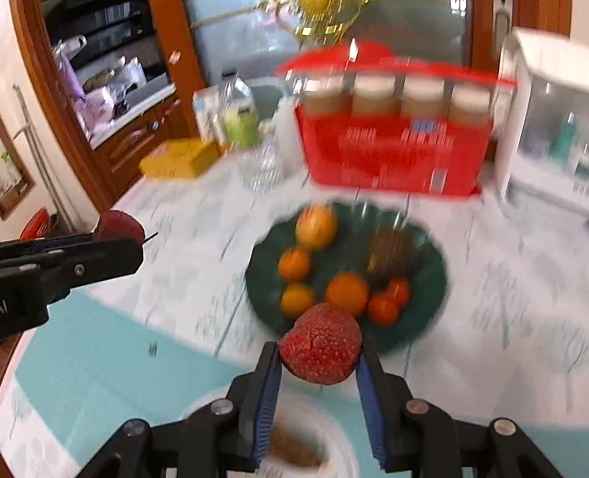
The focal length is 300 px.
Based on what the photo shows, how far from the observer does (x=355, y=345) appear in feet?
0.337

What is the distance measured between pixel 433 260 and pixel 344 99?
246 mm

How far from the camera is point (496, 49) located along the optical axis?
369 mm

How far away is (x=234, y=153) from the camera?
25.82 inches

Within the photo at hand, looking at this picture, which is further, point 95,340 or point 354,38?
point 354,38

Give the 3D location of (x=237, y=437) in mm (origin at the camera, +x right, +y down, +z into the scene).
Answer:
(-17, 53, 66)

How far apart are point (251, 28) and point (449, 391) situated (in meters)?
0.733

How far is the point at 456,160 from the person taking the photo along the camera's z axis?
1.229ft

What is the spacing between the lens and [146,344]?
0.338m

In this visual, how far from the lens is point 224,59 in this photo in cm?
60.4

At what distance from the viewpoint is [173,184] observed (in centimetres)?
61.9

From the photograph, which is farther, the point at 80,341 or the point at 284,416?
the point at 80,341

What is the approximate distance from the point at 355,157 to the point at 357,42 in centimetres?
17.6

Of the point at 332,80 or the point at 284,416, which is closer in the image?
the point at 284,416

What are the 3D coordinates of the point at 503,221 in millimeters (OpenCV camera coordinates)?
(327, -38, 385)

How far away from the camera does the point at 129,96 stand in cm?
131.2

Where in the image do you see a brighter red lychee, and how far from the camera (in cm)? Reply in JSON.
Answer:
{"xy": [320, 349], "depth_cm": 10.0}

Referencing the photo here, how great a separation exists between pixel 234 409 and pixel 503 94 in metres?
0.457
